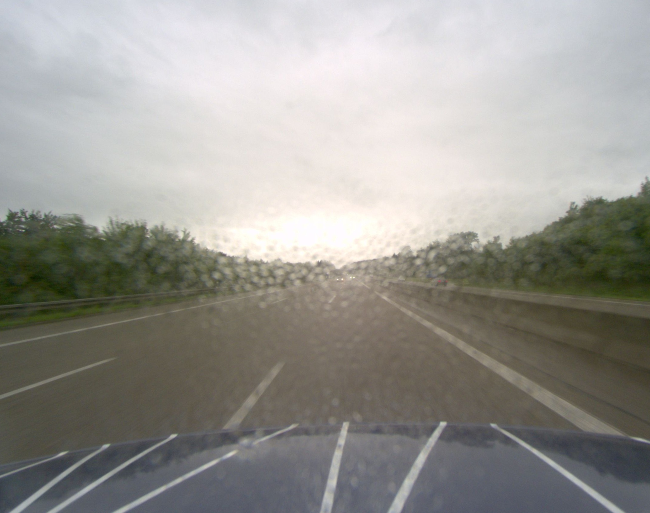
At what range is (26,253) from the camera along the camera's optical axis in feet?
54.2

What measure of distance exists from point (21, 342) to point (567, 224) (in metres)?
67.1

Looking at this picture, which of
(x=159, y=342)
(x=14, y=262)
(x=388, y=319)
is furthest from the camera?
(x=14, y=262)

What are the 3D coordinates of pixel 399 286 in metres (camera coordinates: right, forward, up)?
(7.17, 26.33, -2.88)

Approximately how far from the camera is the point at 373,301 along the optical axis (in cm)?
1776

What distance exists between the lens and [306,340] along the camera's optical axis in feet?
24.7

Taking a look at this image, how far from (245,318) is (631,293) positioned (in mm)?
33291

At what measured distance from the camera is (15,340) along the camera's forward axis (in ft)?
30.3

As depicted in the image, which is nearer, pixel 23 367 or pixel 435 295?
pixel 23 367

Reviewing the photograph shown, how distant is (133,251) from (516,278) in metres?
52.5

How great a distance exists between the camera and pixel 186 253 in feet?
96.2

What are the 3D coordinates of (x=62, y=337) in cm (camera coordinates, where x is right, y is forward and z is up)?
(-798, 930, -253)

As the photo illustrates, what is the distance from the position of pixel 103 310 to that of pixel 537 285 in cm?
4782

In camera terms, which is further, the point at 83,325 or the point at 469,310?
the point at 83,325

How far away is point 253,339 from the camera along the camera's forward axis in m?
7.94

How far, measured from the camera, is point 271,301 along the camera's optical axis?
19583 mm

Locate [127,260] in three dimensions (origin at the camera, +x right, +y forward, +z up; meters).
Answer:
(-15.57, 24.34, -0.43)

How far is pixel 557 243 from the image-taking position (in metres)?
38.6

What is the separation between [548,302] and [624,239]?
18291 mm

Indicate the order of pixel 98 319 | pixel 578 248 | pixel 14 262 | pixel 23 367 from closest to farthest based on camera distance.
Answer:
1. pixel 23 367
2. pixel 98 319
3. pixel 14 262
4. pixel 578 248

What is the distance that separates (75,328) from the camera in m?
11.0

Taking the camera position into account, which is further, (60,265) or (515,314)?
(60,265)

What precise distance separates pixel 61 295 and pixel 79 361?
14.8m
